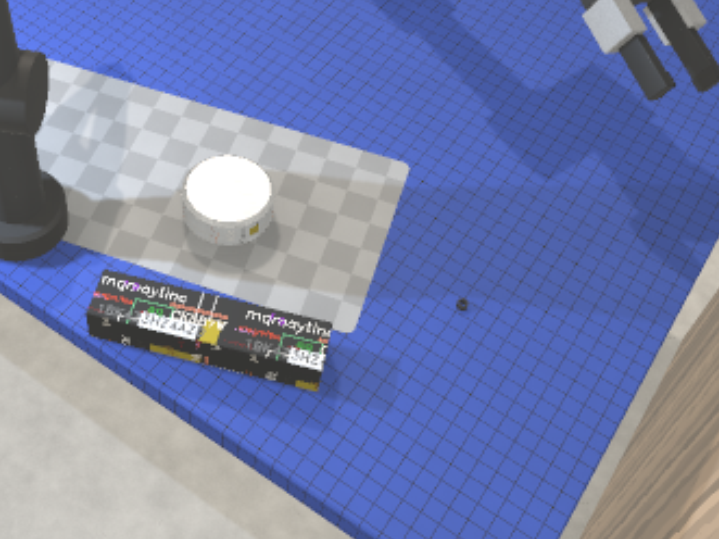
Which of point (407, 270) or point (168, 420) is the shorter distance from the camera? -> point (407, 270)
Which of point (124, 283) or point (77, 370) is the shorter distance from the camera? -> point (124, 283)
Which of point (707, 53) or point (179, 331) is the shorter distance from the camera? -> point (179, 331)
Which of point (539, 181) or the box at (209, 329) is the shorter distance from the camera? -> the box at (209, 329)
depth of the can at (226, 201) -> 924 mm
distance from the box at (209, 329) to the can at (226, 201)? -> 135 mm
